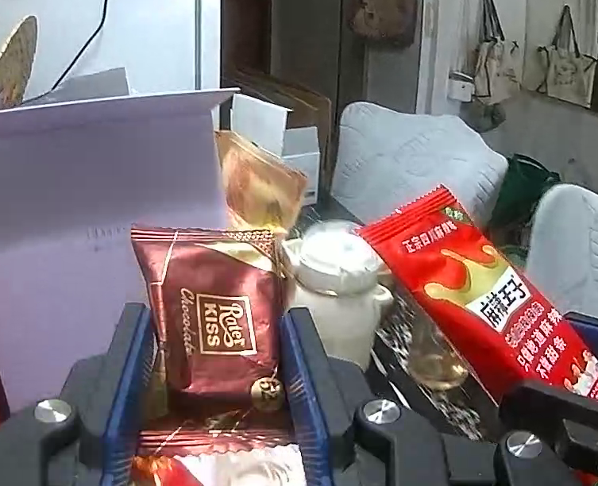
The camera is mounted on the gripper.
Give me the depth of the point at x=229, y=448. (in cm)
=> 10.1
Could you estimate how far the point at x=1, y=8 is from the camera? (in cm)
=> 75.9
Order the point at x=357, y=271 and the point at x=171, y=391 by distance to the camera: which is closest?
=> point at x=171, y=391
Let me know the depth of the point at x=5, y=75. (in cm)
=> 51.2
